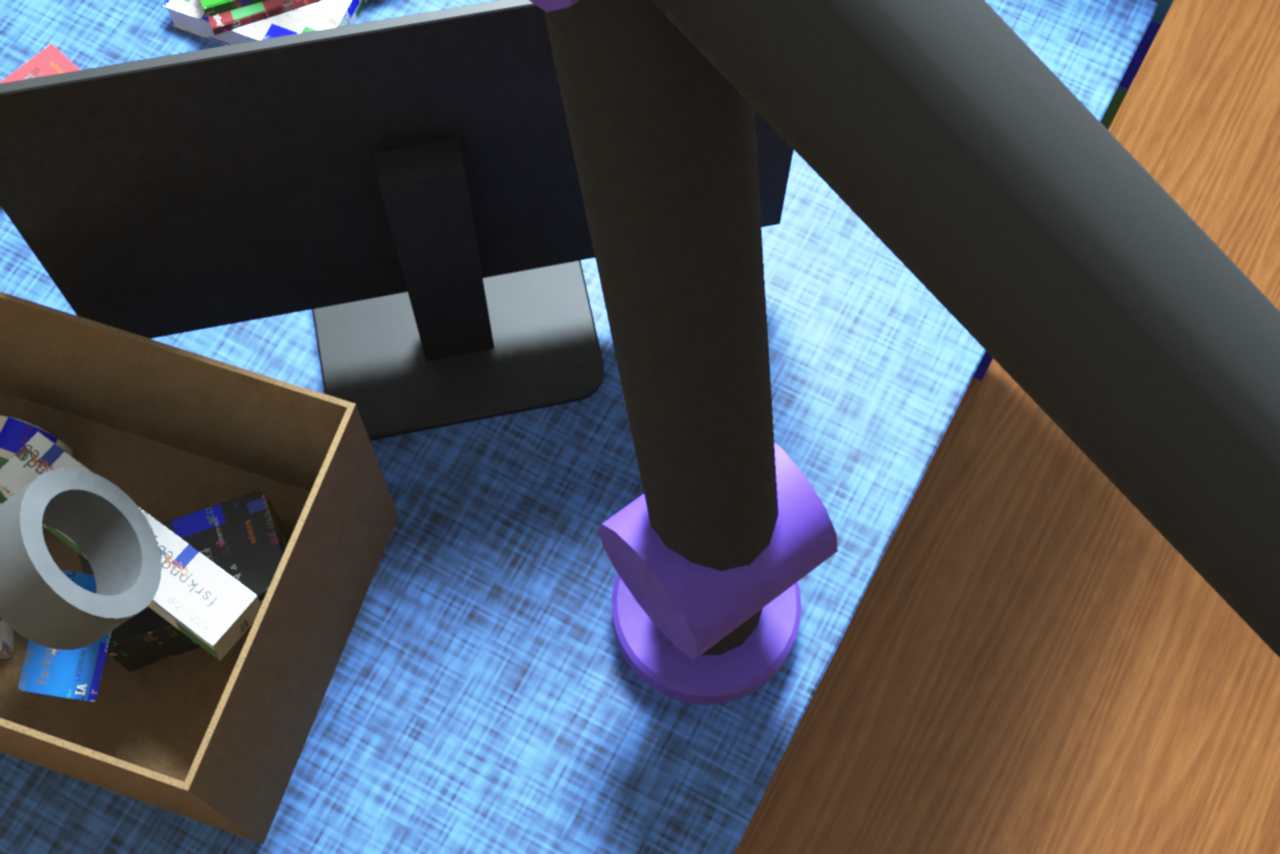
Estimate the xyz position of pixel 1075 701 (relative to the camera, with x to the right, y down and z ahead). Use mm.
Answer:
(541, 341, 2034)

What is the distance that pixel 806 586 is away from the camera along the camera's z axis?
4.069ft

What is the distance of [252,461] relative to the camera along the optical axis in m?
1.238

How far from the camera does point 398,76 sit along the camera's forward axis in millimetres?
988

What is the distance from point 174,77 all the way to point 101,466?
1.394ft

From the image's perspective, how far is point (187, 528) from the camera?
1179 mm

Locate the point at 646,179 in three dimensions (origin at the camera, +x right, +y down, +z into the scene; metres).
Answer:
(0.003, -0.104, 0.688)

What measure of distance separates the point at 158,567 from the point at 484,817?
0.959 ft

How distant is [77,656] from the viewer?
1141 millimetres

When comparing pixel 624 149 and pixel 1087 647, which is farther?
pixel 1087 647

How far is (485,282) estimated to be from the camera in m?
1.323

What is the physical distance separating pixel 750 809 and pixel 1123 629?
3.409ft

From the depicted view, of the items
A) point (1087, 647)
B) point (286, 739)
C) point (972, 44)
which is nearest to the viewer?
point (972, 44)

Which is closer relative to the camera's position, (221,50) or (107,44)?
(221,50)

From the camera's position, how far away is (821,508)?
3.384 feet

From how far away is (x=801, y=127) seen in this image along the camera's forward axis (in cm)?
55.6

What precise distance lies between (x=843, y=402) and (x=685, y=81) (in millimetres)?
683

